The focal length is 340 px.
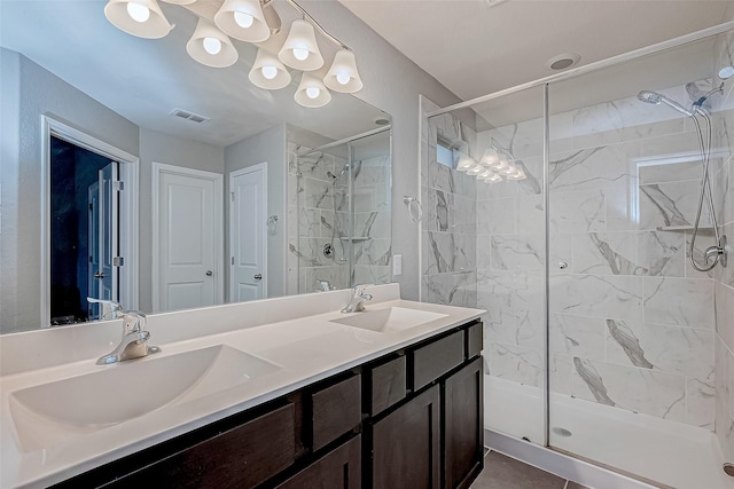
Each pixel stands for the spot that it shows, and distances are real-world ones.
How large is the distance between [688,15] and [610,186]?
1071 mm

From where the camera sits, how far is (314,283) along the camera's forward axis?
1.59 m

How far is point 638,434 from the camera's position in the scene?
2152mm

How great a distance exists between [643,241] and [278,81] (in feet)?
8.49

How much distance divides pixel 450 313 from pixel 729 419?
5.03ft

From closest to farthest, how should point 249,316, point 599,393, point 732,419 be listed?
point 249,316, point 732,419, point 599,393

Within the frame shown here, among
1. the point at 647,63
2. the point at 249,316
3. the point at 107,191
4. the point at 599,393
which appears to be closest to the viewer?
the point at 107,191

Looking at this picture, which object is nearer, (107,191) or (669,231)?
(107,191)

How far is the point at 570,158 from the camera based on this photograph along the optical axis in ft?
8.73

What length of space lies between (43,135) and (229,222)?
55 cm

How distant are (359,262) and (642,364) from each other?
216 cm

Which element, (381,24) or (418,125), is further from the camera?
(418,125)

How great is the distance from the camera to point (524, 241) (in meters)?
2.79

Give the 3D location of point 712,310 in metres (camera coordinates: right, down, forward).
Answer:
(2.16, 0.42, 2.12)

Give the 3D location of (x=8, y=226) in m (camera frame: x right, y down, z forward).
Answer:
(-0.86, -0.04, 0.81)

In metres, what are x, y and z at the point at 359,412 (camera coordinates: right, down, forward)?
(-0.02, 0.48, 0.96)

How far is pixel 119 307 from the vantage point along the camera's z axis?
37.2 inches

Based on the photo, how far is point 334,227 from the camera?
1.72m

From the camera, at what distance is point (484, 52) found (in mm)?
2107

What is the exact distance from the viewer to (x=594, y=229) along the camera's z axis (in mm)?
2561

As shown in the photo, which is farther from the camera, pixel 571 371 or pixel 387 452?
pixel 571 371

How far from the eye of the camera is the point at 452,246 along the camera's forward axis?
8.55 ft

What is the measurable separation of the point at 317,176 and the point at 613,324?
2.40 metres
